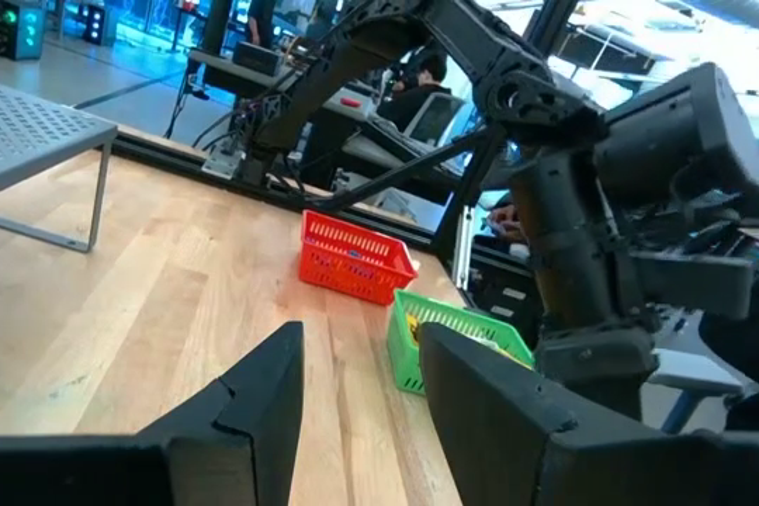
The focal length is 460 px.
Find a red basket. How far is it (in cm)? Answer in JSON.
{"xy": [353, 260], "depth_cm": 55.5}
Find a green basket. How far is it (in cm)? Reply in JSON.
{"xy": [427, 309], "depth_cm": 51.0}
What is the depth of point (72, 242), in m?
0.466
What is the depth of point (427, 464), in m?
0.368
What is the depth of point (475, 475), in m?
0.079
